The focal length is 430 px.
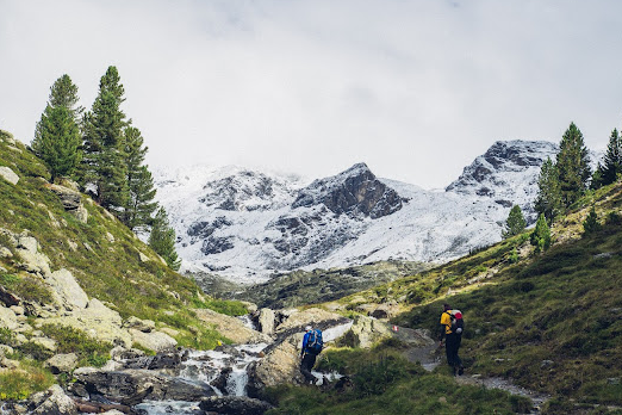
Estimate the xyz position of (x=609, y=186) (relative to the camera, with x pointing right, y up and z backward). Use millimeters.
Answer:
(44097, 3132, -65891)

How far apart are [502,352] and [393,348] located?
8319 mm

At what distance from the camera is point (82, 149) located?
56981 mm

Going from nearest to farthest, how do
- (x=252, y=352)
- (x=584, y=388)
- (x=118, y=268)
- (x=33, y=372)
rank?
(x=584, y=388)
(x=33, y=372)
(x=252, y=352)
(x=118, y=268)

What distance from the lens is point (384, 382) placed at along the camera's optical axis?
21.4 metres

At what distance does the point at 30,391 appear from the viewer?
710 inches

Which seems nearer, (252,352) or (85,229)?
(252,352)

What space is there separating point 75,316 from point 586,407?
26533 millimetres

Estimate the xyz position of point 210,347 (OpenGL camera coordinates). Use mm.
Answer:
(-8282, -11453, -35206)

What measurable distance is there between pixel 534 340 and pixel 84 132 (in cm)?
5832

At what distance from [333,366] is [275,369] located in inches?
185

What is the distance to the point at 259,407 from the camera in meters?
21.1

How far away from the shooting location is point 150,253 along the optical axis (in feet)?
184

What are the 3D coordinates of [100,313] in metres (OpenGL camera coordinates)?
(-14.65, -7.33, -29.52)

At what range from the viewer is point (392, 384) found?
21008mm

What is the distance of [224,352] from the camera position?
34.0 metres

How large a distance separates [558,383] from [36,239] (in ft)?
112

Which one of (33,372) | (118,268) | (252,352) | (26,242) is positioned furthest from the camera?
(118,268)

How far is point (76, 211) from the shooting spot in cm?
4420

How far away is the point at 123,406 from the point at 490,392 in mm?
15854

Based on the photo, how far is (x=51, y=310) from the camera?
25583 millimetres

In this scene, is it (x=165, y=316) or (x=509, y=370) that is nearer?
(x=509, y=370)

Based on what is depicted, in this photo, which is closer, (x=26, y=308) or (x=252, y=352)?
(x=26, y=308)
